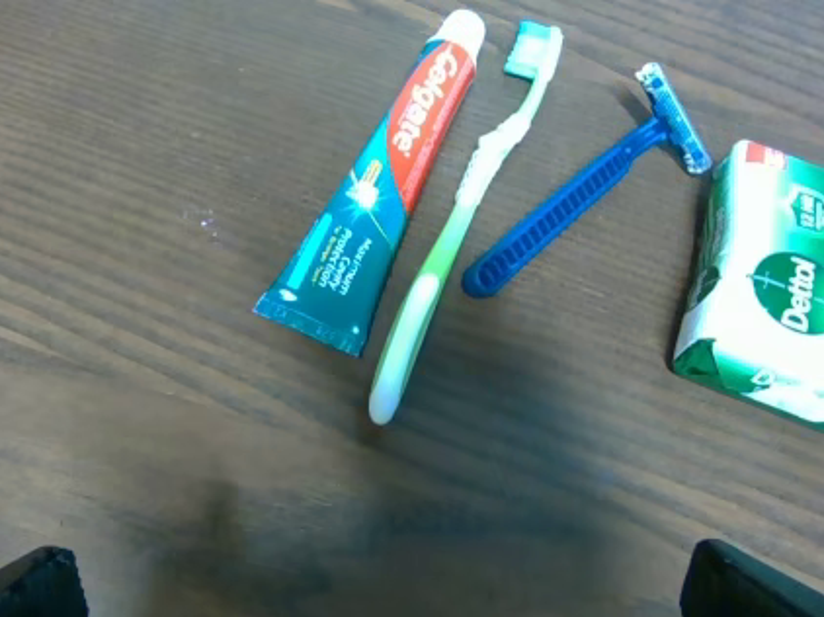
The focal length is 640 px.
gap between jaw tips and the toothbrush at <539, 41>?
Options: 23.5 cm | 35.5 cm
23.5 cm
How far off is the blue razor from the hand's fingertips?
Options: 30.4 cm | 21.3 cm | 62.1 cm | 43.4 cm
21.3 cm
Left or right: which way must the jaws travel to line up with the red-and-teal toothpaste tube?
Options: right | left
left
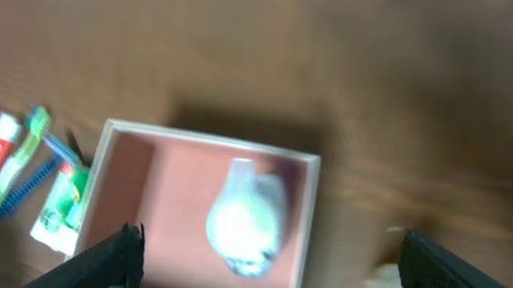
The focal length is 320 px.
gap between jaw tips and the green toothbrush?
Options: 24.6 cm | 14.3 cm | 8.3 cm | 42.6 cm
42.6 cm
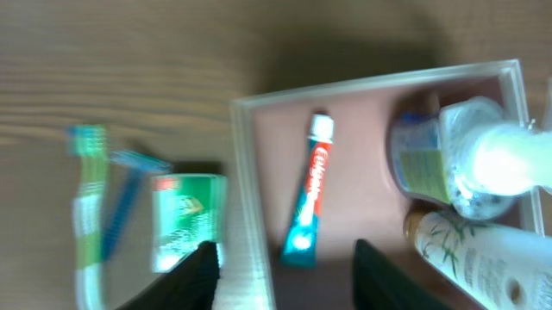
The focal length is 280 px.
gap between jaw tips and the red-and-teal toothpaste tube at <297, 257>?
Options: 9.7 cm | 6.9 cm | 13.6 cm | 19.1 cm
19.1 cm
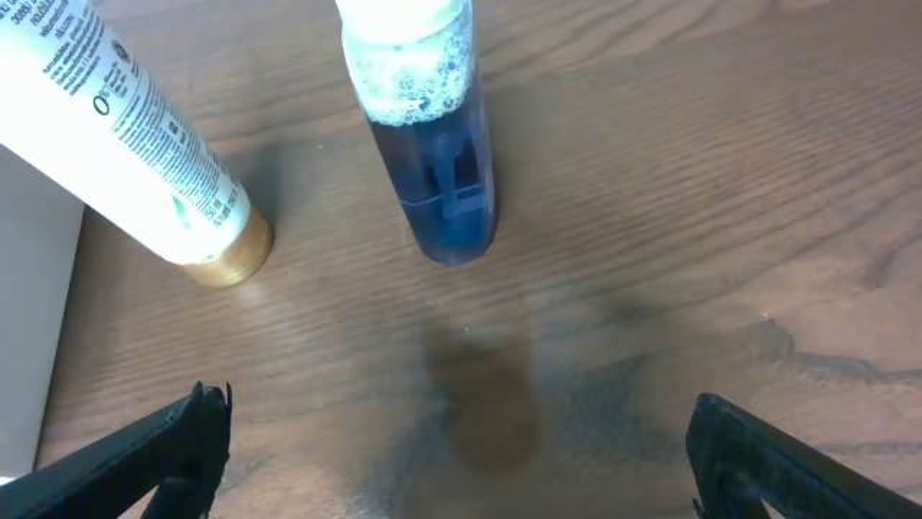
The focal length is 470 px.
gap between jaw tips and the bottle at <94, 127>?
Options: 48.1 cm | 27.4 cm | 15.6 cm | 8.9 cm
15.6 cm
